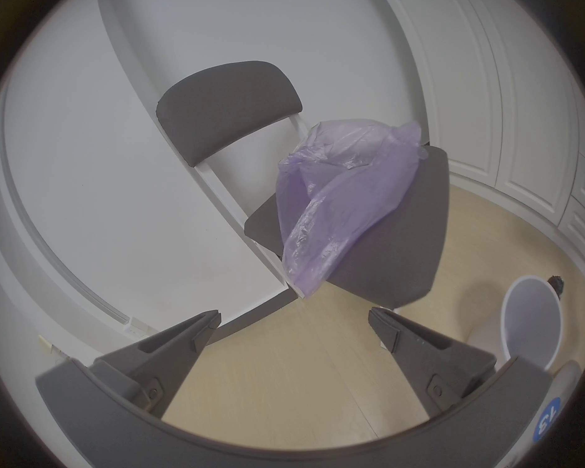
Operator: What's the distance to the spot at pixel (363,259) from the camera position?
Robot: Roughly 17.6 cm.
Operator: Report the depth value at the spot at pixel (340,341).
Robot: Roughly 47.2 cm.
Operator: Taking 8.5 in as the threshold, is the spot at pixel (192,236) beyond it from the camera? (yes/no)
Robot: Yes.
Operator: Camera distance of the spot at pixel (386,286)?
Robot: Roughly 14.4 cm.
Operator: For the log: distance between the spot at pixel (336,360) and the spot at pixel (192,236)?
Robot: Roughly 57.6 cm.
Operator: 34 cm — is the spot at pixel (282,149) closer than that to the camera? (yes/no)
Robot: No.
